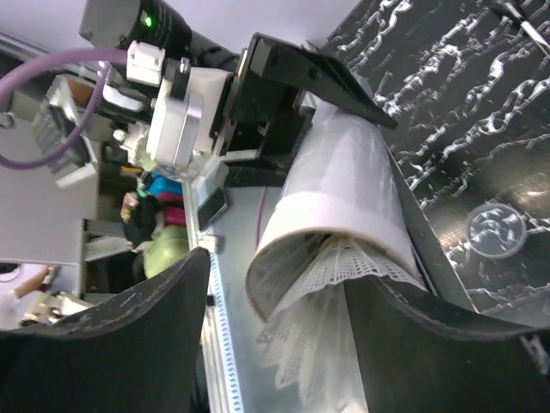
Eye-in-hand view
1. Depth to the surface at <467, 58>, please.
Approx. 18.6 in.
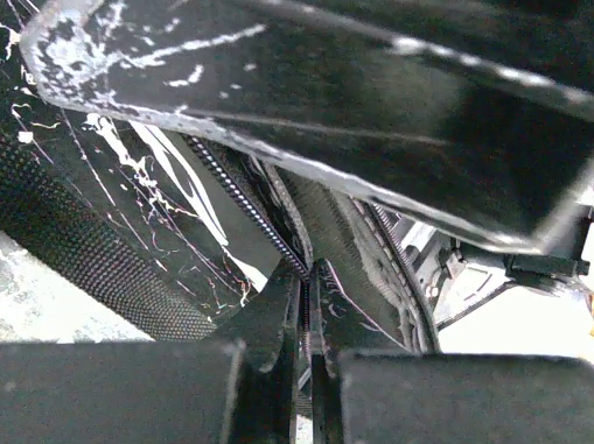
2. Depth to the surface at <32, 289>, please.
Approx. 9.8 in.
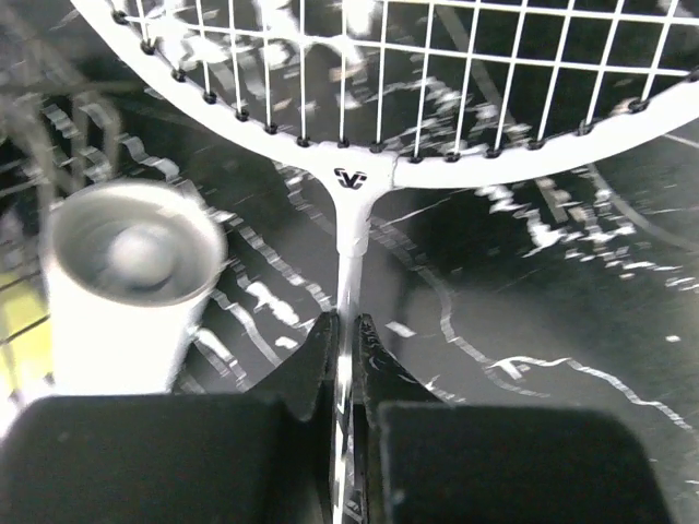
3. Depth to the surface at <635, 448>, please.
Approx. 1.3 in.
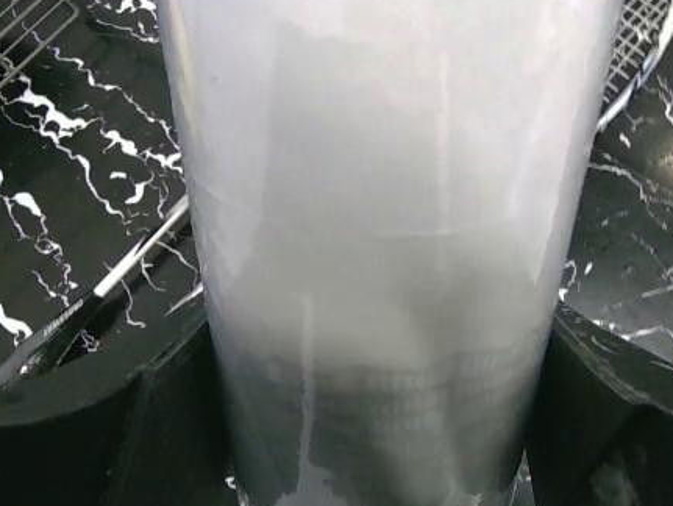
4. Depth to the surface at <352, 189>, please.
Approx. 2.7 in.
